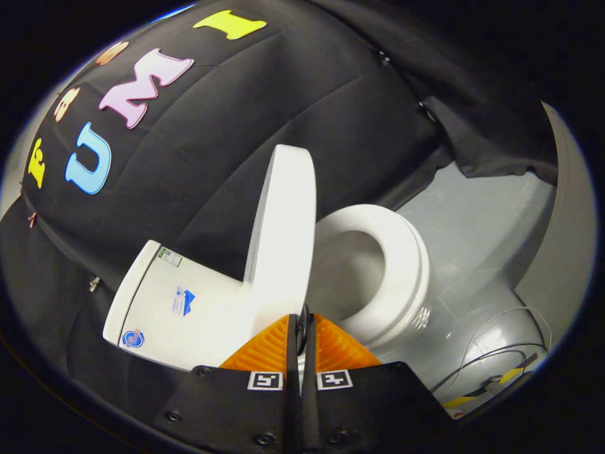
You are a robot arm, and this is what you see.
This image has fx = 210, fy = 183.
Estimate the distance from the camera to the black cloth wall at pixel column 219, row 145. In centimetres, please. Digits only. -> 57.6
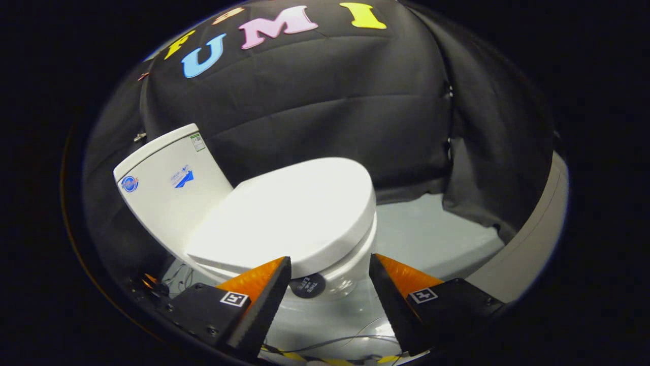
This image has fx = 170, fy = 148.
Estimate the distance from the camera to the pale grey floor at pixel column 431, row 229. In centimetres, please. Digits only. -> 65.6
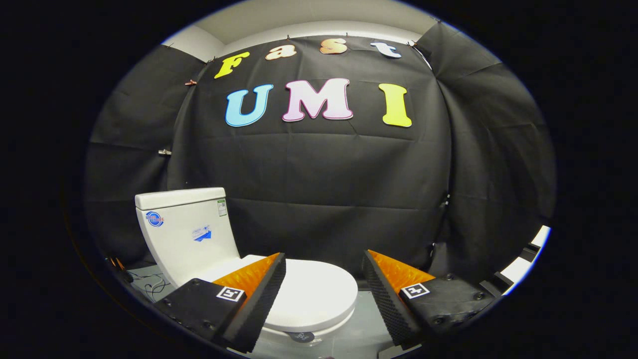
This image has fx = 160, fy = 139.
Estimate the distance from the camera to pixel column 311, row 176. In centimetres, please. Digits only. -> 73.8
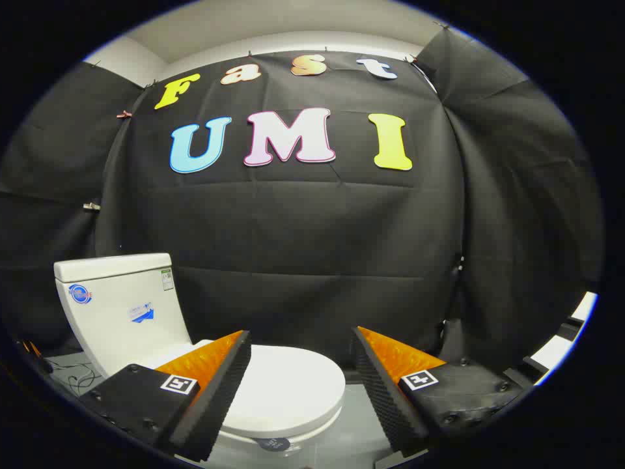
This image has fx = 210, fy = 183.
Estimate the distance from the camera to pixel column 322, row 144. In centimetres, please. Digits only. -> 74.4
